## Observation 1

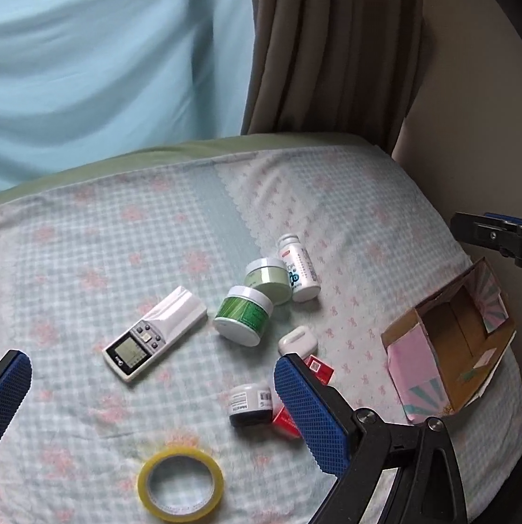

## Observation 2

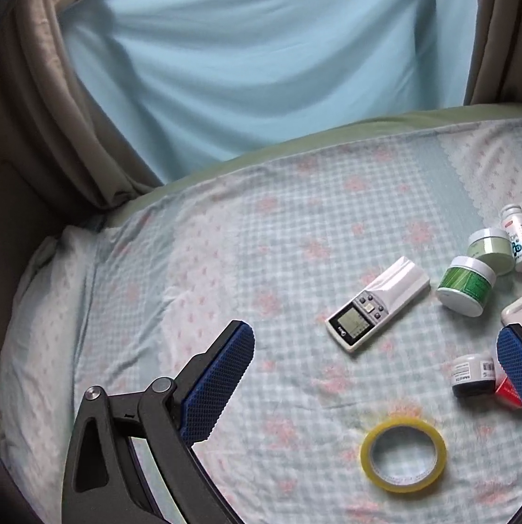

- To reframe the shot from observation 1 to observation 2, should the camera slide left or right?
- Left
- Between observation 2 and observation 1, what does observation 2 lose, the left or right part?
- Right
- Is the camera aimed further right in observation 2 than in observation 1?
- No
